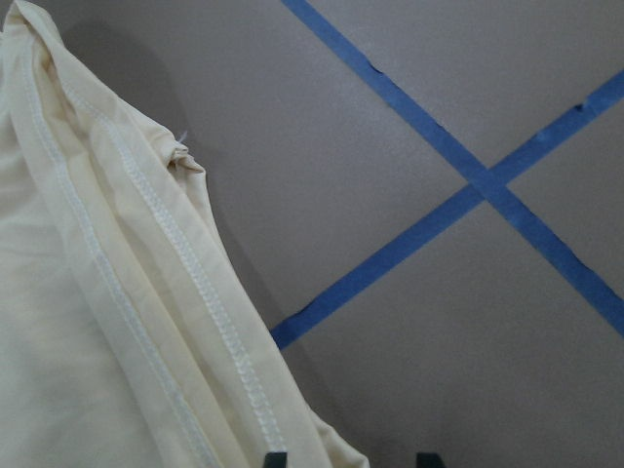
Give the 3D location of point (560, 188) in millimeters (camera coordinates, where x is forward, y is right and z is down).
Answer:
(184, 101, -18)

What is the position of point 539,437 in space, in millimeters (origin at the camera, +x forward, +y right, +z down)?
(157, 79, 71)

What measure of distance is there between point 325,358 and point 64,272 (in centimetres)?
14.3

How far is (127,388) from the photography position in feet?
0.661

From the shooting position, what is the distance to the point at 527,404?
0.161m

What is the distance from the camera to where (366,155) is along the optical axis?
0.691 ft

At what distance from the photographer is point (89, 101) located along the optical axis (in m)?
0.246

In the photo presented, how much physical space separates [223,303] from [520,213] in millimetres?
131

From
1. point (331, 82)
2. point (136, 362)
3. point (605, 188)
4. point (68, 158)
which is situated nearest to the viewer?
point (605, 188)

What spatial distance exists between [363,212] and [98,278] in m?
0.132

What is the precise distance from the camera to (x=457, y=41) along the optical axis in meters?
0.220

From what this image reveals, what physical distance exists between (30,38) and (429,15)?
0.230m

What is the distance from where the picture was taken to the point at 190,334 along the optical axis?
0.202 m

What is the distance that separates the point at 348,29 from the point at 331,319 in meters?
0.153

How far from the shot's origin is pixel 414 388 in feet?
0.564

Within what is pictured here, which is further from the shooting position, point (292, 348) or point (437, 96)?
point (437, 96)

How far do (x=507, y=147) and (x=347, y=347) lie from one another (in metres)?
0.110

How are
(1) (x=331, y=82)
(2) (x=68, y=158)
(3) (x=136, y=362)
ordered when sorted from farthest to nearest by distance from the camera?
(2) (x=68, y=158) → (1) (x=331, y=82) → (3) (x=136, y=362)

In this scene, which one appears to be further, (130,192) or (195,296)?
(130,192)

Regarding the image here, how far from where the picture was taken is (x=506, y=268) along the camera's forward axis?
179 mm

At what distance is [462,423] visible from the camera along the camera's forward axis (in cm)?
16.4

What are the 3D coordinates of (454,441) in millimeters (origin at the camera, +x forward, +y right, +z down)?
(163, 51, 75)

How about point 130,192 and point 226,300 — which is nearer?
point 226,300
